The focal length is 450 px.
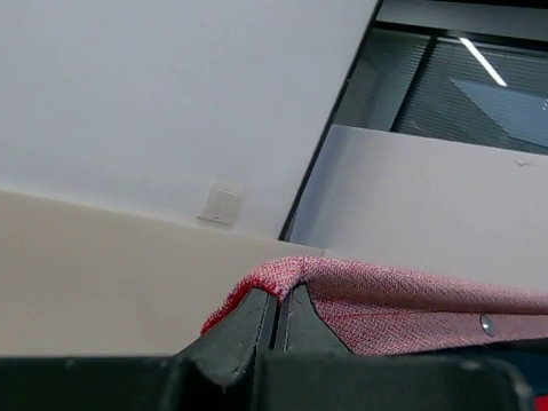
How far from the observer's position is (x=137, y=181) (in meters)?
0.804

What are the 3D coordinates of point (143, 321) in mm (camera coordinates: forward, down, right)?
(875, 225, -253)

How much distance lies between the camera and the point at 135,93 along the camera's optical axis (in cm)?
75.1

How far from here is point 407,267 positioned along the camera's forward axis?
97.6cm

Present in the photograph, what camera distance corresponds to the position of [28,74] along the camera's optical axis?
0.647 meters

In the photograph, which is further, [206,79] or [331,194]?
[331,194]

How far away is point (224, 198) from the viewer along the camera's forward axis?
0.937 metres

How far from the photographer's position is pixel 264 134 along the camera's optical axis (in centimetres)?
94.7

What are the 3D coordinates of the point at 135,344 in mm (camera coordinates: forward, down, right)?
(885, 273, -272)

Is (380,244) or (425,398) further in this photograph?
(380,244)

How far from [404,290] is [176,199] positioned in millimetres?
730

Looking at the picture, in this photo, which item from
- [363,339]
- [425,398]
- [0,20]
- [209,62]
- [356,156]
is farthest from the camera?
[356,156]

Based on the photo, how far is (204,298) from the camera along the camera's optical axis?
0.952m

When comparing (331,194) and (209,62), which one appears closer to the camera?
(209,62)

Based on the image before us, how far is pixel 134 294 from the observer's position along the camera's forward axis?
2.753ft

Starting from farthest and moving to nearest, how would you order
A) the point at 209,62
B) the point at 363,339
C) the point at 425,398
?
the point at 209,62 > the point at 363,339 > the point at 425,398

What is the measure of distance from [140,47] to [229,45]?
0.548 feet

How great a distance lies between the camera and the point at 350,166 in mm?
1137

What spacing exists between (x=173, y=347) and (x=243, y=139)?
46.1 centimetres

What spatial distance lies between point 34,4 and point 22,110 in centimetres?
14.1

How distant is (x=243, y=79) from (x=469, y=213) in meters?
0.525

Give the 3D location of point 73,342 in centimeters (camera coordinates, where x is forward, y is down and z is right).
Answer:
(79.8, 24.3, -35.3)

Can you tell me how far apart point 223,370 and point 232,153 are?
2.806ft
